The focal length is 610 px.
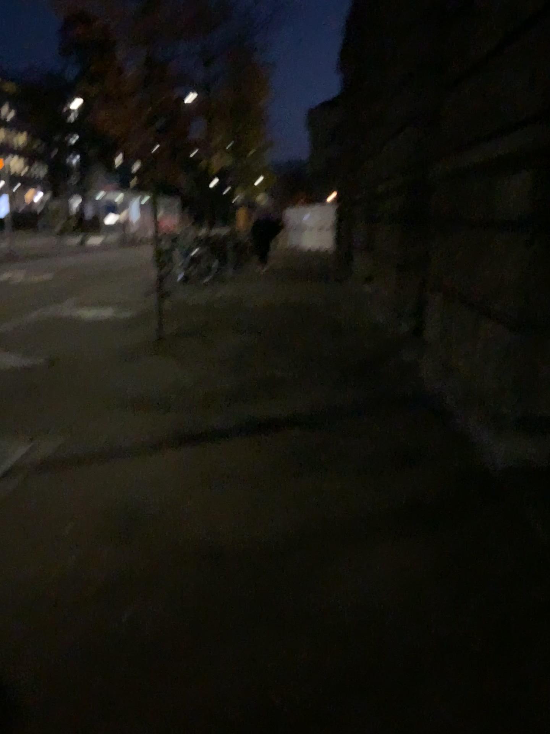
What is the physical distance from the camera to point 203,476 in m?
3.22

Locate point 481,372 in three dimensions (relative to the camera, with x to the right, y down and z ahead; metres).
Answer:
(1.25, 0.08, 3.71)

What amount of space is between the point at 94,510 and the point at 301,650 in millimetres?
1303

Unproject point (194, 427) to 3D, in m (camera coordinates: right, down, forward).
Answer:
(-0.51, 0.44, 3.97)

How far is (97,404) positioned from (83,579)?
229 centimetres

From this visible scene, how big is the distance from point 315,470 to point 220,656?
1.52m

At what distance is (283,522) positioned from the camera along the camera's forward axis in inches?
108

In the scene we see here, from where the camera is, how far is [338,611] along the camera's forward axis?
2127 mm

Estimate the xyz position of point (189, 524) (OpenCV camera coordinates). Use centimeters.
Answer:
(-37, 73, 270)

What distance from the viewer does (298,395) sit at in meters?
4.67

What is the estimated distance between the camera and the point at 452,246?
4.53 meters

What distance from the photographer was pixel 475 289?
390 cm

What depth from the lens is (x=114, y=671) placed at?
1823mm

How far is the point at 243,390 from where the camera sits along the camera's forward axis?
4.80 metres

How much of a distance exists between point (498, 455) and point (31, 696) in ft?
8.55

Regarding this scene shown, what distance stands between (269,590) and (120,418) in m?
2.20

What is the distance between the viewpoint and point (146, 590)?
2.22 meters
